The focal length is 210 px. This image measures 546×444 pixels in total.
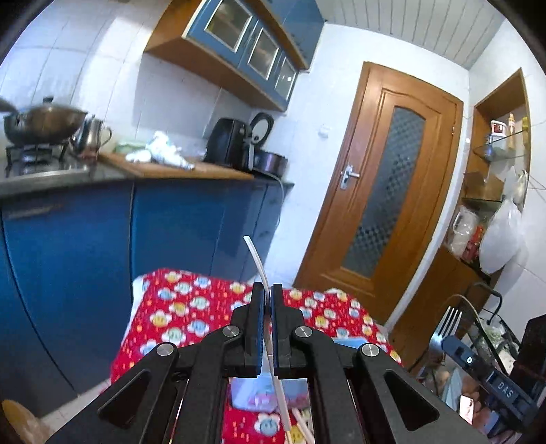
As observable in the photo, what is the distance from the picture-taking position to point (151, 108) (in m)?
0.84

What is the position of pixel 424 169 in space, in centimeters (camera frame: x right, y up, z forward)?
(106.8, 38.8, 120.1)

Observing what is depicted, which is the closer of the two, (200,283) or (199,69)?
(200,283)

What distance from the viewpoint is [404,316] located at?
1.25 metres

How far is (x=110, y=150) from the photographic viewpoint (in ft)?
2.41

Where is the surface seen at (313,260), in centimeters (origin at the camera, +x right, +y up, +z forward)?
(31.0, -29.0, 158.1)

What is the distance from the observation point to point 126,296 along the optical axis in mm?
544

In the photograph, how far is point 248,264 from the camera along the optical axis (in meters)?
1.46

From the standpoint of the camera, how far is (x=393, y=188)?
4.305ft

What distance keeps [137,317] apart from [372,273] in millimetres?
1537

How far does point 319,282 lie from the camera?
158.9 cm

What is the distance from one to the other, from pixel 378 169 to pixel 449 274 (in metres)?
0.85

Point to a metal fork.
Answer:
(446, 328)

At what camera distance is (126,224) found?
1.588ft

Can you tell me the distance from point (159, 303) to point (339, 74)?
1793 millimetres

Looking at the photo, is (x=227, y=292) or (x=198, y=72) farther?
(x=198, y=72)

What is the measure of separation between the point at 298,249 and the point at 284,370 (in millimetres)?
1618

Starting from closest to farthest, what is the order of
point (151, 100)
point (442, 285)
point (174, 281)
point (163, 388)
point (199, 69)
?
point (163, 388)
point (174, 281)
point (151, 100)
point (199, 69)
point (442, 285)
